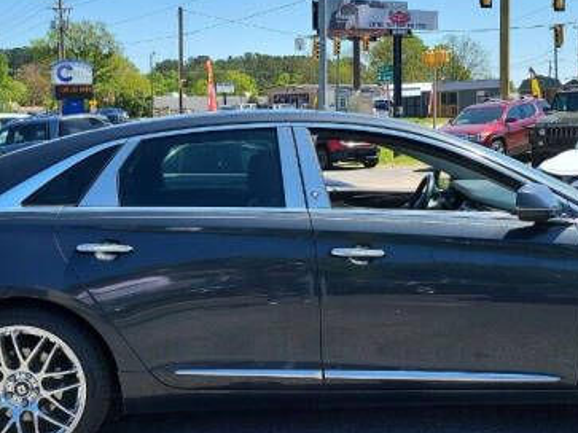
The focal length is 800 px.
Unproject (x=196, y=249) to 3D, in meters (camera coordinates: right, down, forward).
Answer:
(-0.39, 0.14, 3.42)

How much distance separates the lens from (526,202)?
11.3ft

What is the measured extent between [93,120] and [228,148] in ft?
50.0

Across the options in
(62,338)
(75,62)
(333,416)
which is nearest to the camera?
(62,338)

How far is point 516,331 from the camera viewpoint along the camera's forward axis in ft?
11.4

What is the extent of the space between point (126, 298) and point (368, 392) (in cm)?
112

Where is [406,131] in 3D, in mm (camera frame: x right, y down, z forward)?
(554, -402, 3723)

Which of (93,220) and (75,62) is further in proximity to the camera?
(75,62)

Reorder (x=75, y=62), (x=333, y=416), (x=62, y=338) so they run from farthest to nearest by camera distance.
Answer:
(x=75, y=62) → (x=333, y=416) → (x=62, y=338)

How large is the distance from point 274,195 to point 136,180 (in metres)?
0.63

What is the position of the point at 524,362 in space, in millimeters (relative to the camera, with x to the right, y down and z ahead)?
(1032, 635, 3516)

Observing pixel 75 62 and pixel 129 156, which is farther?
pixel 75 62

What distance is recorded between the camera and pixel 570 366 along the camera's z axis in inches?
138

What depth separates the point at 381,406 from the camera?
11.6 feet

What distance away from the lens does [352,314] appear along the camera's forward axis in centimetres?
343

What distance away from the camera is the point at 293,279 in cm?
342

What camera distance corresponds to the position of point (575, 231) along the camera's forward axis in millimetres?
3488

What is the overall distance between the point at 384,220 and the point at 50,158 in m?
1.54

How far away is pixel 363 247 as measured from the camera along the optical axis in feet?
11.3

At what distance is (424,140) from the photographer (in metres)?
3.69

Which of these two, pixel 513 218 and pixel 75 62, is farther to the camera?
pixel 75 62

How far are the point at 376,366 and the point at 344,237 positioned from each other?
58cm

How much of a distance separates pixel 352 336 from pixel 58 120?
14.6 meters
